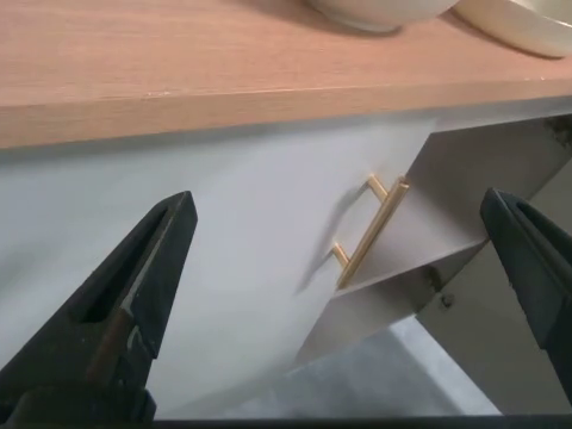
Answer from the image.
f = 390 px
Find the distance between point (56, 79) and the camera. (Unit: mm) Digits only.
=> 122
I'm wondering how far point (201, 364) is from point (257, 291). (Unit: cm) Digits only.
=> 14.8
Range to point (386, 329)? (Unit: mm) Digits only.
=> 975
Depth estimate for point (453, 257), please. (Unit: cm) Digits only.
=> 77.8
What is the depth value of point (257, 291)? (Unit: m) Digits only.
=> 0.361
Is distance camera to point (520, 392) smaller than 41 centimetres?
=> no
